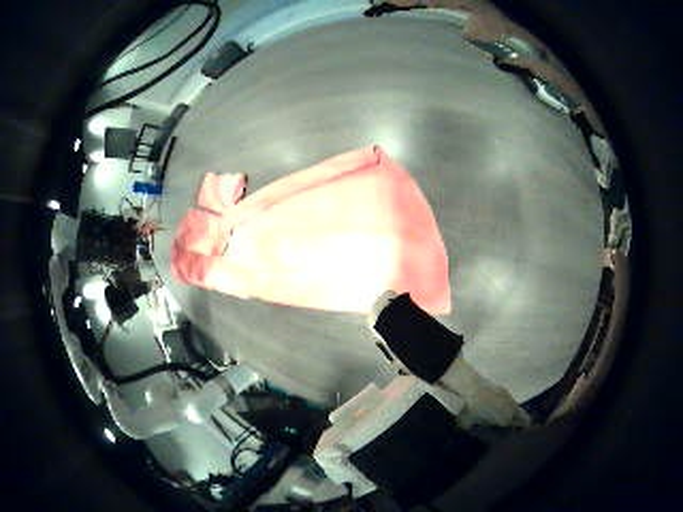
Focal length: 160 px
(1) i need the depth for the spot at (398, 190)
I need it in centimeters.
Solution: 19.5 cm
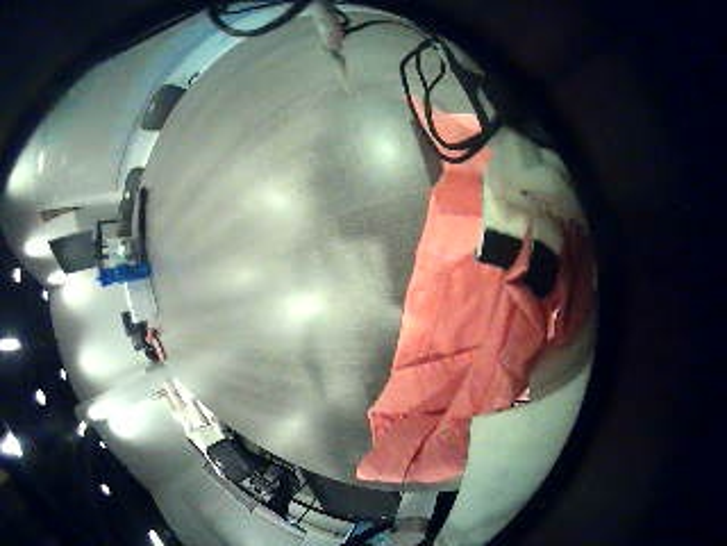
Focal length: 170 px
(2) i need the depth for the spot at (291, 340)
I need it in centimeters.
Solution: 21.3 cm
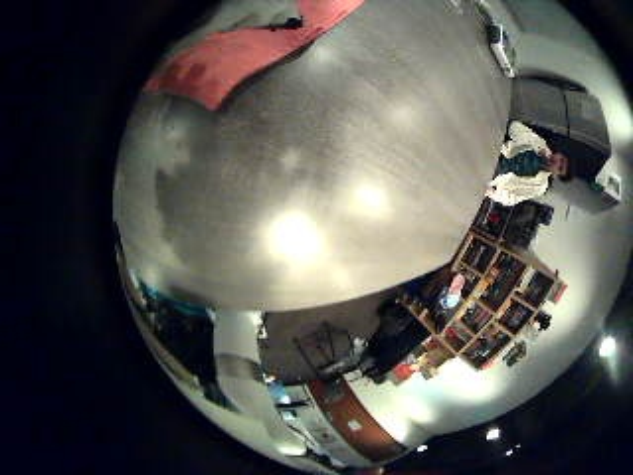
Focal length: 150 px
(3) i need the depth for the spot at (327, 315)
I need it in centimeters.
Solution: 134.6 cm
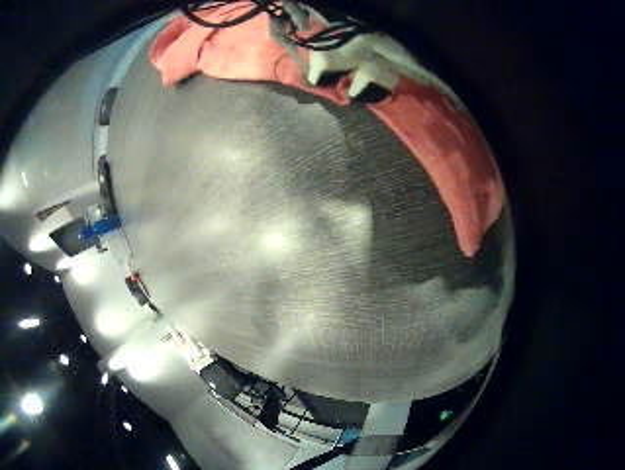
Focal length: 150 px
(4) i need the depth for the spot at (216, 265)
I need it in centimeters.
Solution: 12.7 cm
